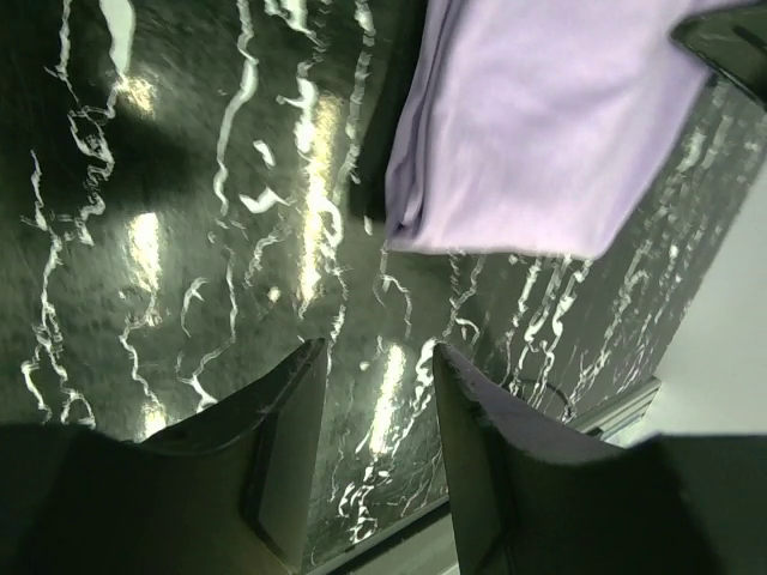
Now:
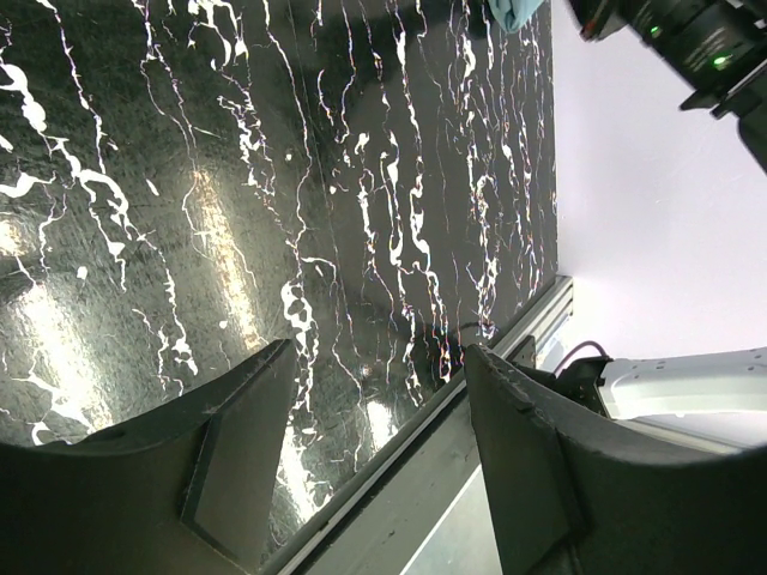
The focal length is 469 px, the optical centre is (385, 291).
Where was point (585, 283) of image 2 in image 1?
[669, 389]
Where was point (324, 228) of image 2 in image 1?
[487, 294]
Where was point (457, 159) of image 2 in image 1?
[628, 252]
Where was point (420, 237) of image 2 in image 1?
[559, 320]
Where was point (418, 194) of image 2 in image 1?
[580, 278]
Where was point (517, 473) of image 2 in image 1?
on the gripper
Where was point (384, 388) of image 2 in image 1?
hidden
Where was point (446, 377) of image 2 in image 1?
hidden
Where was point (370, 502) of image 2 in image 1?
[400, 545]
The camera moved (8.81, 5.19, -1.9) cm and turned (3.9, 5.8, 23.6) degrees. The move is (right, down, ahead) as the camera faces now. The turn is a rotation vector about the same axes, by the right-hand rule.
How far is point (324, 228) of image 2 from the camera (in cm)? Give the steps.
Same point in image 1: (487, 294)
Lens distortion: small
Without the rotation = (487, 294) rotated by (-3.9, -5.8, -23.6) degrees = (439, 294)
Shift in x = 439 - 324 = 115 px
Pixels from centre = 439 - 385 = 54 px
Depth = (focal length * move right - pixels from centre * move ahead) / shift = (469 * 8.81 - 54 * (-1.9)) / 115 = (4131.89 - (-102.6)) / 115 = 4234.49 / 115 = 36.8 cm
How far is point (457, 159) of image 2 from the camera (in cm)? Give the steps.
Same point in image 1: (628, 252)
Lens distortion: small
Without the rotation = (628, 252) rotated by (-3.9, -5.8, -23.6) degrees = (543, 204)
Shift in x = 543 - 457 = 86 px
Pixels from centre = 543 - 385 = 158 px
Depth = (focal length * move right - pixels from centre * move ahead) / shift = (469 * 8.81 - 158 * (-1.9)) / 86 = (4131.89 - (-300.2)) / 86 = 4432.09 / 86 = 51.5 cm
